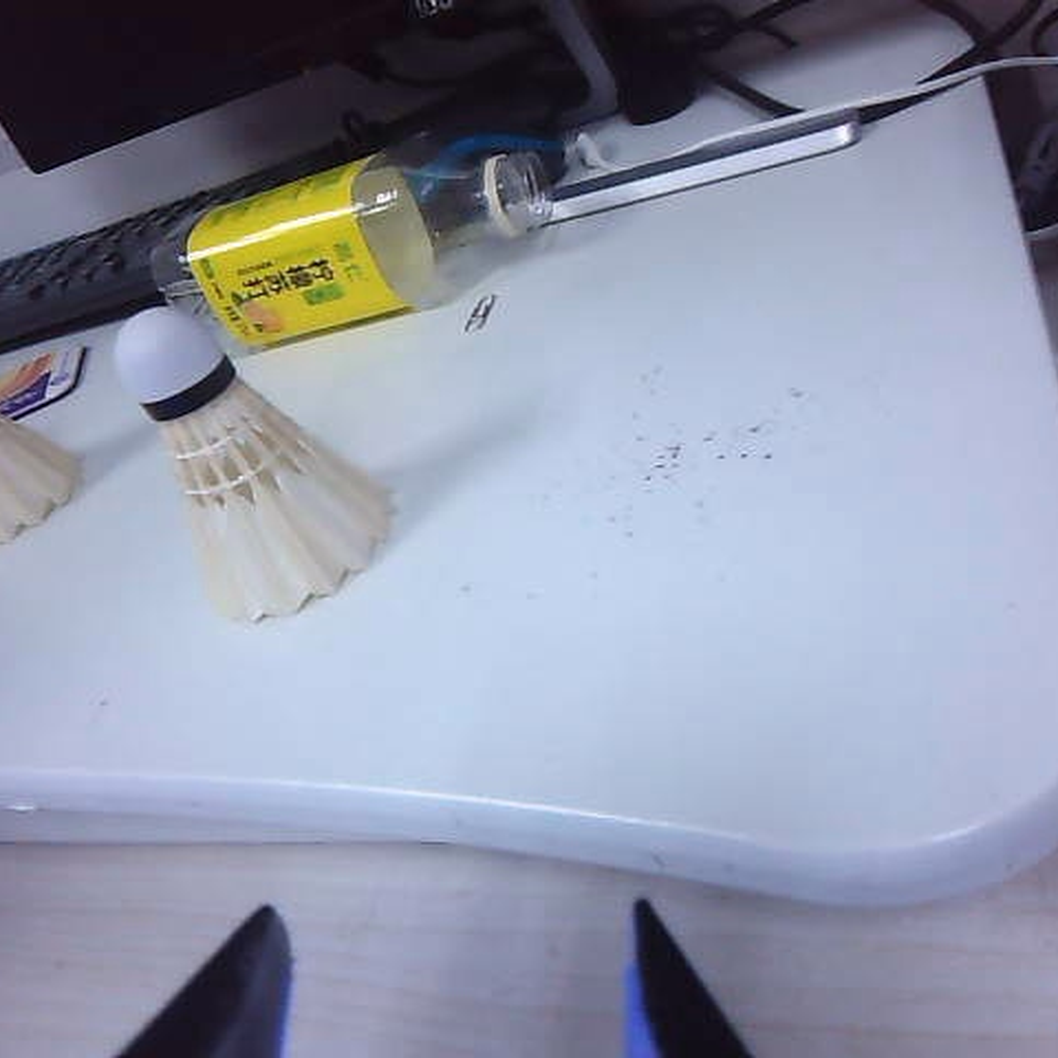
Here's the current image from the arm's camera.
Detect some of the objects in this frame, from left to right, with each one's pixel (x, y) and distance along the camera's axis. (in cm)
- white feather shuttlecock: [278, 519], 27.7 cm
- black cable: [371, 65], 55.9 cm
- plastic bottle: [408, 225], 41.1 cm
- white cable: [585, 148], 48.8 cm
- silver metal bar: [739, 155], 41.1 cm
- black cable: [986, 47], 41.6 cm

